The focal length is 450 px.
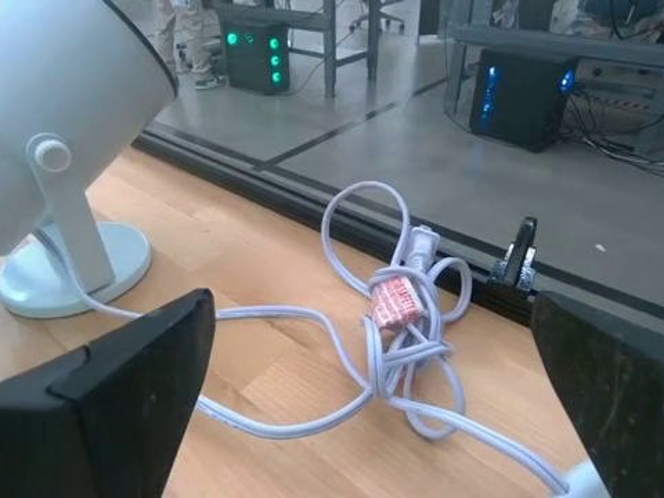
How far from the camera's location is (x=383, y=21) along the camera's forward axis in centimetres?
366.1

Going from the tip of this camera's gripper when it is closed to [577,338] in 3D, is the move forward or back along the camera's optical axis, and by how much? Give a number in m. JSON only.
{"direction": "back", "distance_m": 0.022}

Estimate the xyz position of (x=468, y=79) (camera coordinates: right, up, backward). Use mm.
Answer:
(948, 1177, -3117)

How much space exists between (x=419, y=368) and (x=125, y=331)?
17.5 cm

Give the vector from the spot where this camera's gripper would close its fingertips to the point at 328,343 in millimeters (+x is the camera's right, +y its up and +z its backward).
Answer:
(-12, -38, -163)

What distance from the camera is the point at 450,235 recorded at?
1877 mm

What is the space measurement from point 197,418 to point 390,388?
102 millimetres

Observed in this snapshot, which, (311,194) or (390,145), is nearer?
(311,194)

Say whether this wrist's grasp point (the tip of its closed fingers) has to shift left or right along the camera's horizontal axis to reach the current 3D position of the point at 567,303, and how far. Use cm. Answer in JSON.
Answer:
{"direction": "right", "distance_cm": 3.9}

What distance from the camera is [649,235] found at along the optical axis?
6.066 feet

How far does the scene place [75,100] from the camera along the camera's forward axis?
248 millimetres

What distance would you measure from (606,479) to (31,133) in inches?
11.18

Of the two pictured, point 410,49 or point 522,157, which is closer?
point 522,157

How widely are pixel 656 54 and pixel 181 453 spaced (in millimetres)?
2830

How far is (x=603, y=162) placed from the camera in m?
2.409

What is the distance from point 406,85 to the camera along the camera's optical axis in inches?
133.08

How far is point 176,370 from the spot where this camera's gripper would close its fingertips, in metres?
0.046

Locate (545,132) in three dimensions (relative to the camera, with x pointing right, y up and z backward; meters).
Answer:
(1.202, 0.657, -2.518)

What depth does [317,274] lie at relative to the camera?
0.325 meters

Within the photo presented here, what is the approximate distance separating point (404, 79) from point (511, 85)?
3.529 feet

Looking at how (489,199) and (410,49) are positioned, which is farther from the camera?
(410,49)

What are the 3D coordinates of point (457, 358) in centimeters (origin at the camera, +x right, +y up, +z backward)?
(7.3, -6.4, -26.2)

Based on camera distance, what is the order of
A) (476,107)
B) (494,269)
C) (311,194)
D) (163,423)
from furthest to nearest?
(476,107) → (311,194) → (494,269) → (163,423)

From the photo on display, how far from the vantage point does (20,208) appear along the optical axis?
0.256 m

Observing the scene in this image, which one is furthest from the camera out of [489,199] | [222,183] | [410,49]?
[410,49]

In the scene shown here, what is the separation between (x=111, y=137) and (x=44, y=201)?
5.4 cm

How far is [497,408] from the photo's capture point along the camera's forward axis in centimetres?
23.4
